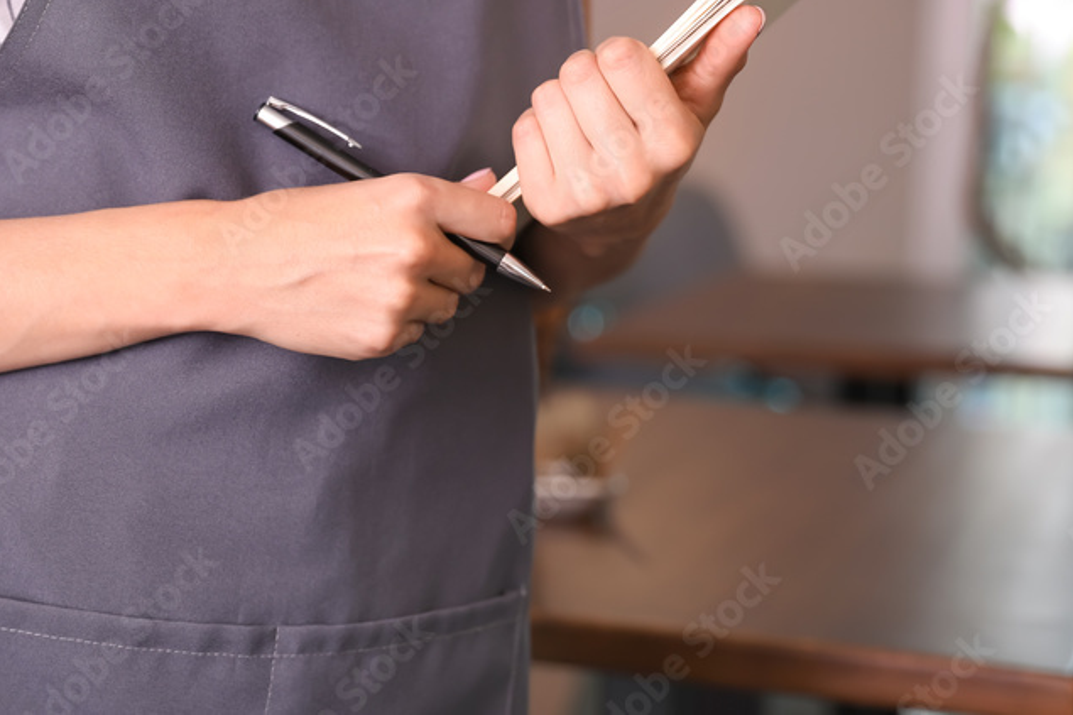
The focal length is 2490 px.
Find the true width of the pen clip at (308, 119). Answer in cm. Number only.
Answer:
0.4
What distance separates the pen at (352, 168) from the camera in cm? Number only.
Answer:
98.6
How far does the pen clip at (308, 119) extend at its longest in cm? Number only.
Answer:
4.1
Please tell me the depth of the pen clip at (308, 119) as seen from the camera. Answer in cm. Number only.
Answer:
98.4
